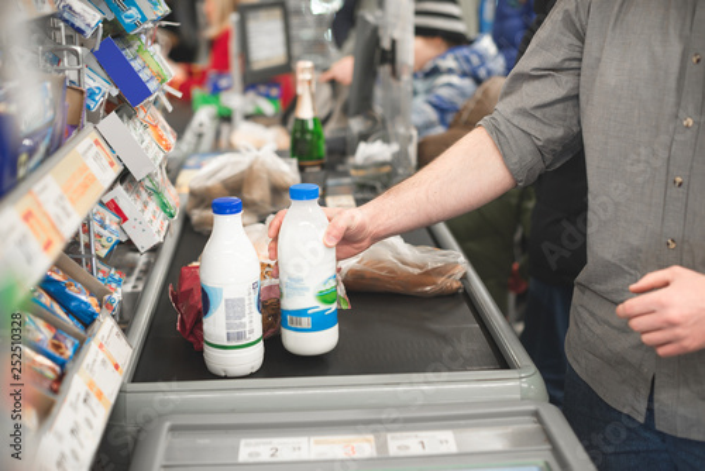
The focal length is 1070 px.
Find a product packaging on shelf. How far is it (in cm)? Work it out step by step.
Location: (137, 212)
Endpoints: (119, 182), (157, 243)
Apparent span = sqrt((157 - 119)**2 + (243 - 182)**2) = 72 px
Physical span ~ 10.9 cm
Distance from the camera = focal length * physical span / apparent span = 1070 * 10.9 / 72 = 162.0 cm
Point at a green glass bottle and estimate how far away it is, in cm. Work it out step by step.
Location: (308, 129)
Endpoints: (302, 61), (322, 191)
Apparent span = sqrt((322 - 302)**2 + (191 - 61)**2) = 132 px
Physical span ~ 29.1 cm
Distance from the camera = focal length * physical span / apparent span = 1070 * 29.1 / 132 = 235.9 cm
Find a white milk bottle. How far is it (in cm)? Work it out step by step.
Location: (230, 295)
Endpoints: (226, 198), (234, 375)
Apparent span = sqrt((234 - 226)**2 + (375 - 198)**2) = 177 px
Physical span ~ 24.0 cm
Distance from the camera = focal length * physical span / apparent span = 1070 * 24.0 / 177 = 145.1 cm
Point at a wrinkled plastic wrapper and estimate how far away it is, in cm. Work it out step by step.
Location: (405, 270)
Endpoints: (340, 268), (467, 270)
Apparent span = sqrt((467 - 340)**2 + (270 - 268)**2) = 127 px
Physical span ~ 21.0 cm
Distance from the camera = focal length * physical span / apparent span = 1070 * 21.0 / 127 = 176.9 cm
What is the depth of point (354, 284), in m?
1.772
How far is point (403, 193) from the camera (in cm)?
169.8
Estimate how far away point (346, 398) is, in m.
1.465
